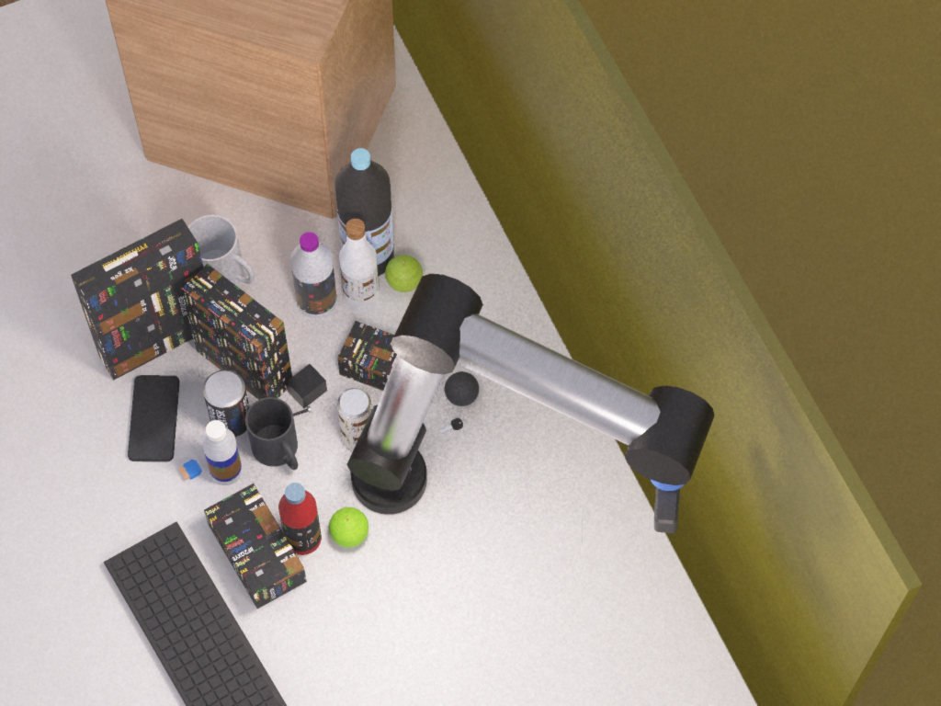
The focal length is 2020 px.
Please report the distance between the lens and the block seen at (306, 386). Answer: Roughly 3.27m.
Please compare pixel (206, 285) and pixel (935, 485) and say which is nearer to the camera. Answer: Pixel (206, 285).
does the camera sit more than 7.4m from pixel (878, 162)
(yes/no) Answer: No.
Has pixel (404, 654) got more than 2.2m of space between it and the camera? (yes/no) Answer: Yes.
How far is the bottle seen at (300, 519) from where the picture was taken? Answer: Roughly 3.06m.
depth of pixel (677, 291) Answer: Roughly 2.97m.
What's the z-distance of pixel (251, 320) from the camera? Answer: Roughly 3.12m.
